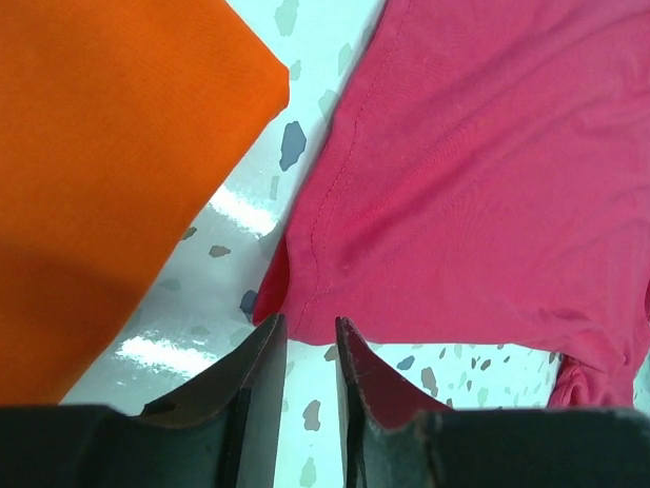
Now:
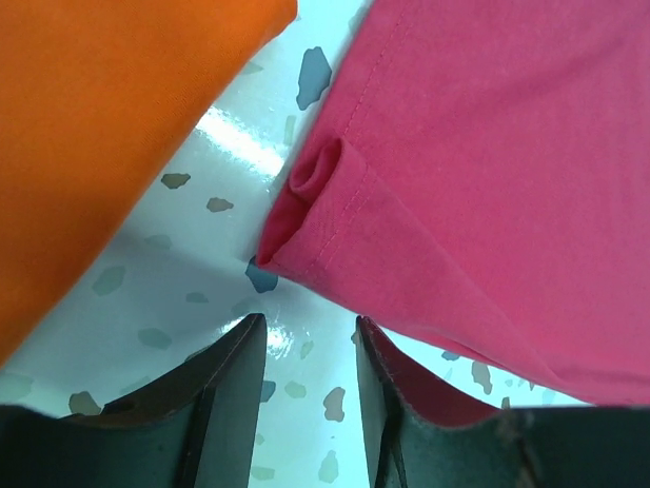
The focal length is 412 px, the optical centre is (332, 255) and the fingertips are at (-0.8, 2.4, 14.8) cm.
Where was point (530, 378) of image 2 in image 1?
[468, 381]
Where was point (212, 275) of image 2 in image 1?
[213, 310]
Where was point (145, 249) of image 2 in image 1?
[158, 292]
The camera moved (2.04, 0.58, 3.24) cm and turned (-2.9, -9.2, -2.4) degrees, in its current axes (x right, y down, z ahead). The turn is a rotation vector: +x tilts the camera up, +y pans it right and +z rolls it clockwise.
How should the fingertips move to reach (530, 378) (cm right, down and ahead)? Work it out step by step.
Match in image 1: (468, 381)
Lens distortion: small
Corrected for the turn = (468, 381) rotated by (2.9, 9.2, 2.4) degrees = (538, 374)
Shift in x = 538 - 530 = 8 px, too small to triangulate
Depth by eye ≈ 25.0 cm
Right of the camera ≈ 12.1 cm
Down from the camera ≈ 7.6 cm
Offset = (right, down, depth) - fingertips = (12.1, 7.6, 25.0) - (-0.8, 2.4, 14.8) = (12.9, 5.2, 10.2) cm
Between the fingers? no
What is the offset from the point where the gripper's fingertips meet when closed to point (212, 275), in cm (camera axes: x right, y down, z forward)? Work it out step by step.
Match in image 1: (213, 310)
Lens distortion: small
Corrected for the turn = (213, 310) rotated by (2.9, 9.2, 2.4) degrees = (281, 284)
Shift in x = 281 - 212 = 69 px
Pixels from centre = 281 - 332 = -51 px
Depth = (focal length · move right - pixels from centre · move ahead) / shift = (412 · 2.04 - (-51) · 3.24) / 69 = (840.48 - (-165.24)) / 69 = 1005.72 / 69 = 14.6 cm
Right of the camera = (x - centre x) · depth / focal length = (212 - 332) · 14.6 / 412 = -4.3 cm
Down from the camera = (y - centre y) · depth / focal length = (275 - 255) · 14.6 / 412 = 0.7 cm
Offset = (right, down, depth) - fingertips = (-4.3, 0.7, 14.6) - (-0.8, 2.4, 14.8) = (-3.5, -1.7, -0.2) cm
Between the fingers? maybe
